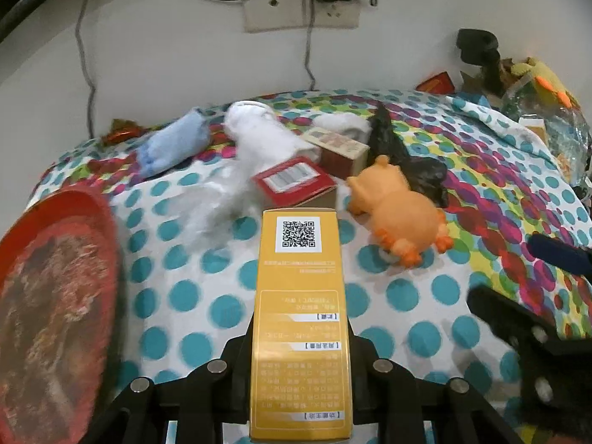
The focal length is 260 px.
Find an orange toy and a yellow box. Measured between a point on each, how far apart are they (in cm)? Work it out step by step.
Orange toy: at (405, 221), depth: about 15.4 cm
Yellow box: at (300, 385), depth: about 7.0 cm
Offset across the image: about 8.8 cm
Depth offset = 15.4 - 7.0 = 8.4 cm
Straight-line distance = sqrt(offset across the image^2 + depth offset^2) = sqrt(8.8^2 + 8.4^2) = 12.2 cm
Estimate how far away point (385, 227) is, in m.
0.158
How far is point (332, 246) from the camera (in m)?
0.098
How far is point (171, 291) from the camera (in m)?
0.173
